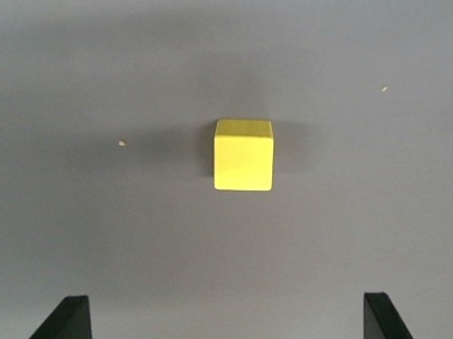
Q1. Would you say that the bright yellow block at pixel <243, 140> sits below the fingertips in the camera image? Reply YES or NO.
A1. NO.

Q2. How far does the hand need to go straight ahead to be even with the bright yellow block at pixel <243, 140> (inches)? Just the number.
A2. 8.8

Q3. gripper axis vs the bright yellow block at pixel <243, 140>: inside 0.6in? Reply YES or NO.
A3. NO.

